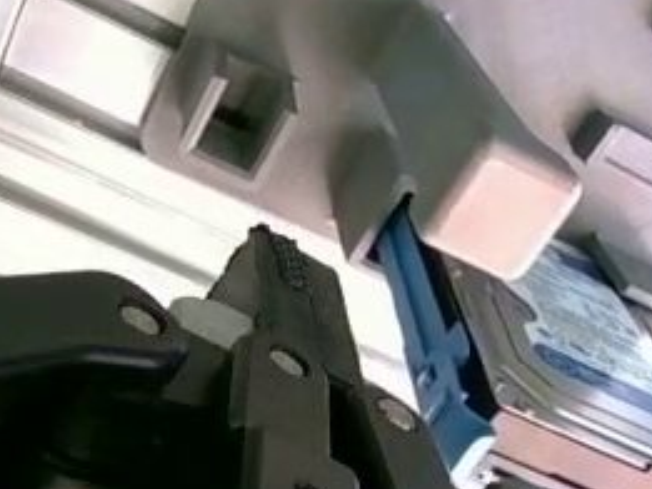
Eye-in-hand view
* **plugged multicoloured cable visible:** no
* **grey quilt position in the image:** grey quilt not found
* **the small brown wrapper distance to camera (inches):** can't see any small brown wrapper
